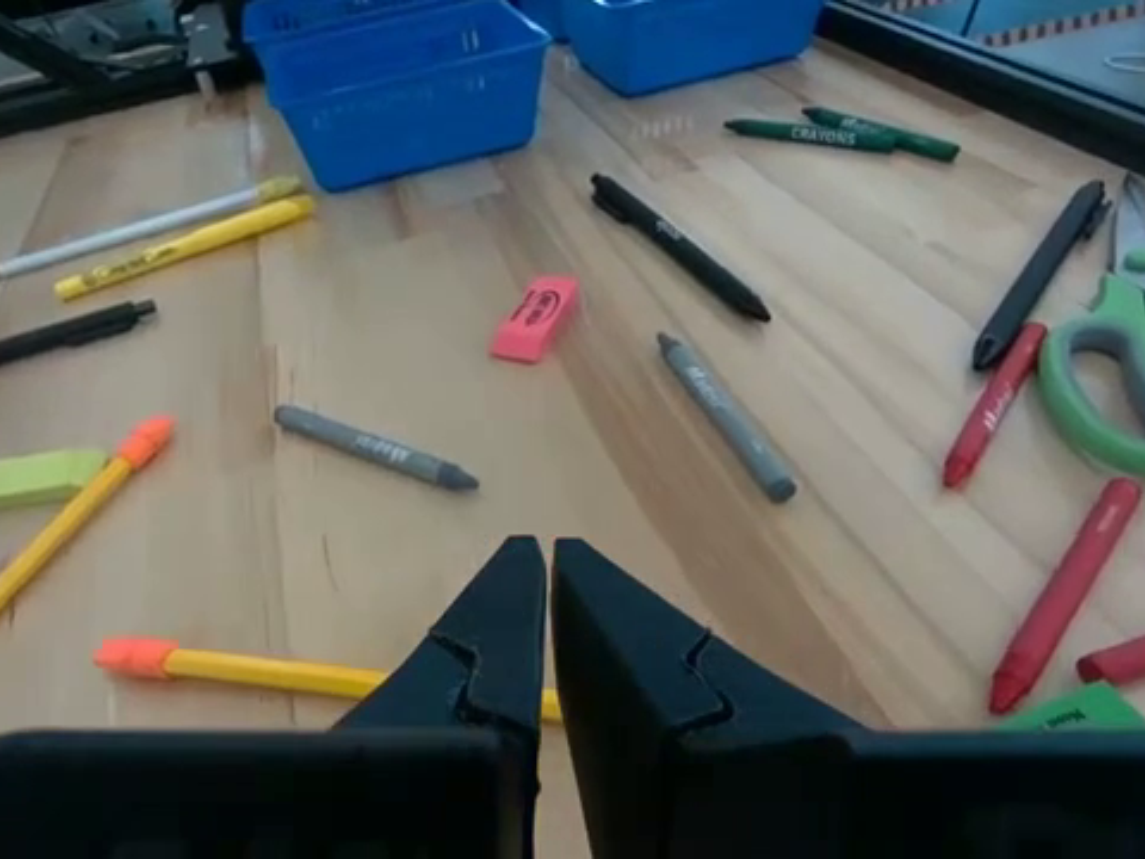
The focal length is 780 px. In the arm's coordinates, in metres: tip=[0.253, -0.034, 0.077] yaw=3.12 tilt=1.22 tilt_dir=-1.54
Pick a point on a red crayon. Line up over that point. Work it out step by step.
Red crayon: pixel (1069, 583)
Going straight down, the gripper lands at: (586, 840)
Error right in the picture ≈ 0.130 m
Error up in the picture ≈ 0.054 m
Picture right, in the arm's axes = (cos(yaw), sin(yaw)) = (cos(3.12), sin(3.12)) = (-1.000, 0.022)
Picture up, in the arm's axes = (-sin(yaw), cos(yaw)) = (-0.022, -1.000)
Move = error right × picture right + error up × picture up = 0.130 × (-1.000, 0.022) + 0.054 × (-0.022, -1.000) = (-0.131, -0.051) m
Goal = tip + move = (0.253, -0.034) + (-0.131, -0.051) = (0.122, -0.085) m
Length of the move = √((-0.131)² + (-0.051)²) = 0.141 m
Lined up before moving (within 0.02 m)? 0.141 ≥ 0.02, so no
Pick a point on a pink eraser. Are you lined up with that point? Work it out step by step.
Pink eraser: pixel (523, 335)
Going straight down, the gripper lands at: (586, 840)
Error right in the picture ≈ -0.005 m
Error up in the picture ≈ 0.183 m
Picture right, in the arm's axes = (cos(yaw), sin(yaw)) = (cos(3.12), sin(3.12)) = (-1.000, 0.022)
Picture up, in the arm's axes = (-sin(yaw), cos(yaw)) = (-0.022, -1.000)
Move = error right × picture right + error up × picture up = -0.005 × (-1.000, 0.022) + 0.183 × (-0.022, -1.000) = (0.001, -0.183) m
Goal = tip + move = (0.253, -0.034) + (0.001, -0.183) = (0.254, -0.217) m
Length of the move = √(0.001² + (-0.183)²) = 0.183 m
Lined up (within 0.02 m)? 0.183 ≥ 0.02, so no
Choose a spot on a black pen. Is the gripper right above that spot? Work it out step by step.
Black pen: pixel (614, 199)
Going straight down, the gripper lands at: (586, 840)
Error right in the picture ≈ 0.044 m
Error up in the picture ≈ 0.287 m
Picture right, in the arm's axes = (cos(yaw), sin(yaw)) = (cos(3.12), sin(3.12)) = (-1.000, 0.022)
Picture up, in the arm's axes = (-sin(yaw), cos(yaw)) = (-0.022, -1.000)
Move = error right × picture right + error up × picture up = 0.044 × (-1.000, 0.022) + 0.287 × (-0.022, -1.000) = (-0.050, -0.286) m
Goal = tip + move = (0.253, -0.034) + (-0.050, -0.286) = (0.203, -0.320) m
Length of the move = √((-0.050)² + (-0.286)²) = 0.290 m
Lined up (within 0.02 m)? 0.290 ≥ 0.02, so no
